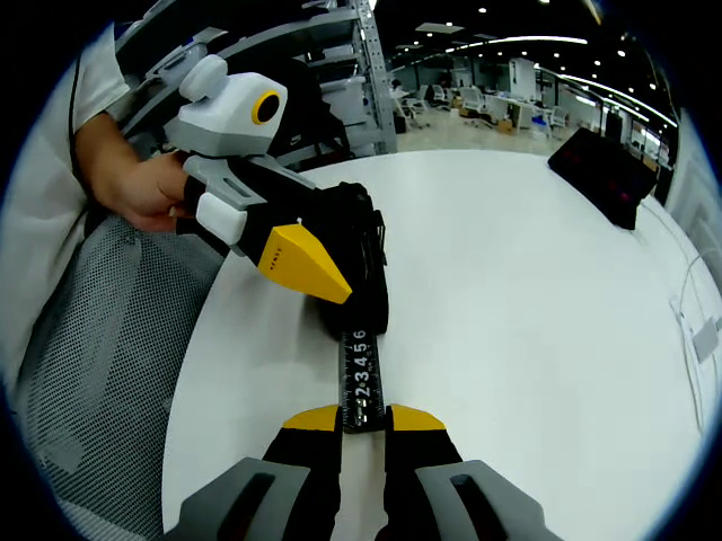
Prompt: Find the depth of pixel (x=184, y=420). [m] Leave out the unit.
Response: 0.133

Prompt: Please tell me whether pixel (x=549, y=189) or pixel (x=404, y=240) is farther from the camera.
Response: pixel (x=549, y=189)

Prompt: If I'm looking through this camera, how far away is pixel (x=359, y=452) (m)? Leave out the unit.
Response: 0.116

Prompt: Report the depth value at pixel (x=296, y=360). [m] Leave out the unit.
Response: 0.164

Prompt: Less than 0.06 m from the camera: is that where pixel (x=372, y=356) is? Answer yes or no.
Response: no

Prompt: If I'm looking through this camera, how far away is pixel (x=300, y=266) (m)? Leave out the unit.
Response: 0.125

